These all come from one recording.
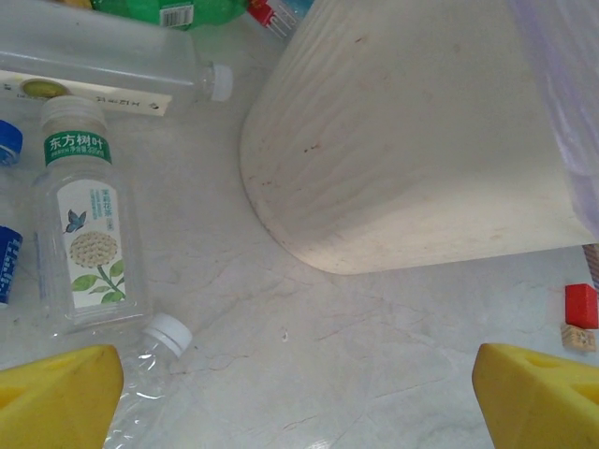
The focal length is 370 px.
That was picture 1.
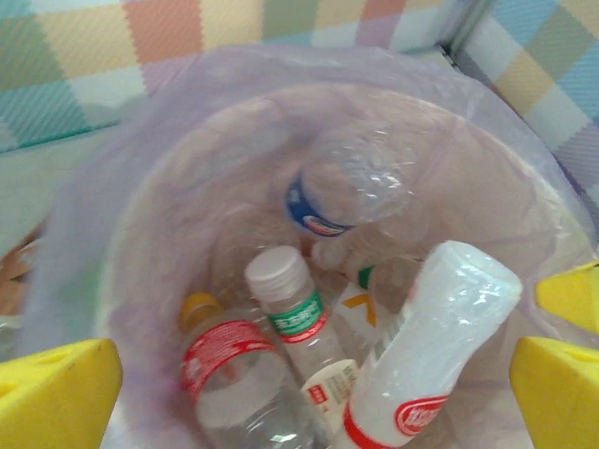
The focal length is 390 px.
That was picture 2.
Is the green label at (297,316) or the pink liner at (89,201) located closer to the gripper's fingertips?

the pink liner

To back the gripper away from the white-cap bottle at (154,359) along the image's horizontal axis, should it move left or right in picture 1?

right

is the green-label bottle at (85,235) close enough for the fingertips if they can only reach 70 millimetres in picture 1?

nope

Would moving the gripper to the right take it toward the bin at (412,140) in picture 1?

yep

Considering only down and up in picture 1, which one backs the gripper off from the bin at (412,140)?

down

